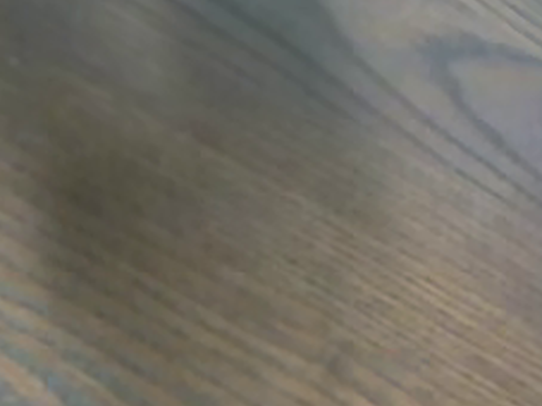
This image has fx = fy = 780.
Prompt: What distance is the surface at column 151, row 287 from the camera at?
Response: Estimated at 0.342 metres.

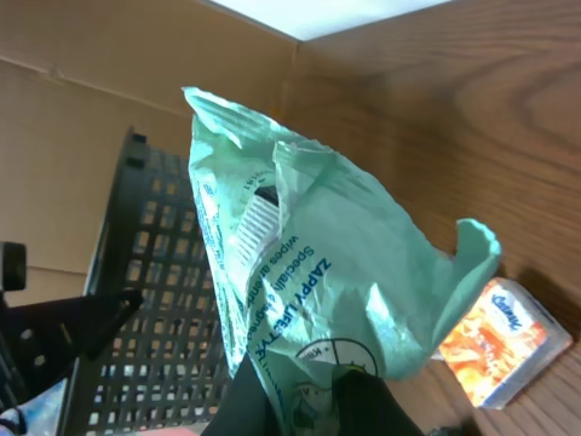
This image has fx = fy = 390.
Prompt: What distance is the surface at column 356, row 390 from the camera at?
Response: Estimated at 0.065 metres.

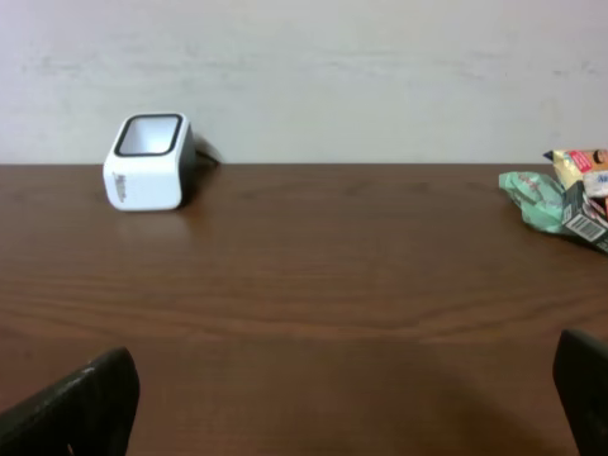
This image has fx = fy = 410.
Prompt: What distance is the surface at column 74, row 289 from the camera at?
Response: Estimated at 0.399 metres.

